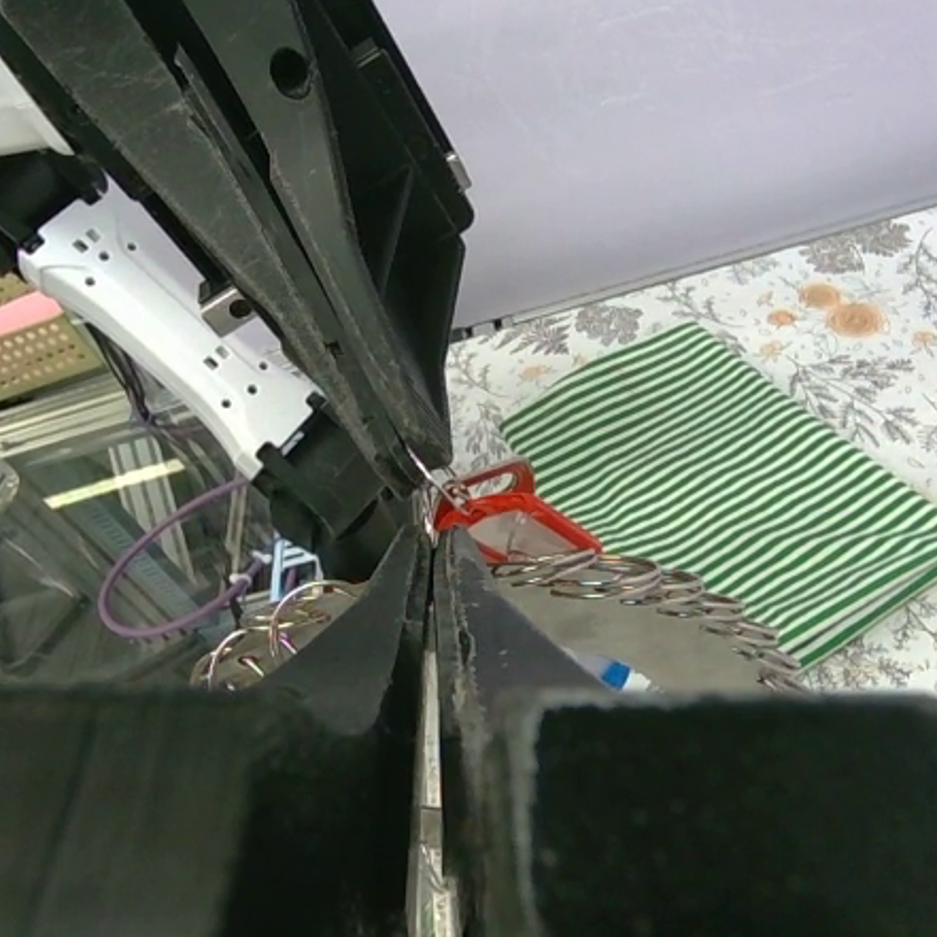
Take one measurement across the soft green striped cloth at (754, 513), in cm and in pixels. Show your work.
Actual size ≈ 27.8 cm
Edges: (570, 374), (885, 612)
Apparent size = √((885 − 570)² + (612 − 374)²) = 395 px
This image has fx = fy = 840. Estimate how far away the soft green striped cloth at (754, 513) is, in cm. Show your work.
Depth = focal length × actual size ÷ apparent size = 840 × 27.8 ÷ 395 = 59.1 cm
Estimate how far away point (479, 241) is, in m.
0.794
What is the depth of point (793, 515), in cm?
54.2
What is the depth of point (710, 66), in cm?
68.9
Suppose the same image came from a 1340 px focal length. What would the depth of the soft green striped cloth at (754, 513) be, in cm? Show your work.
Depth = focal length × actual size ÷ apparent size = 1340 × 27.8 ÷ 395 = 94.3 cm
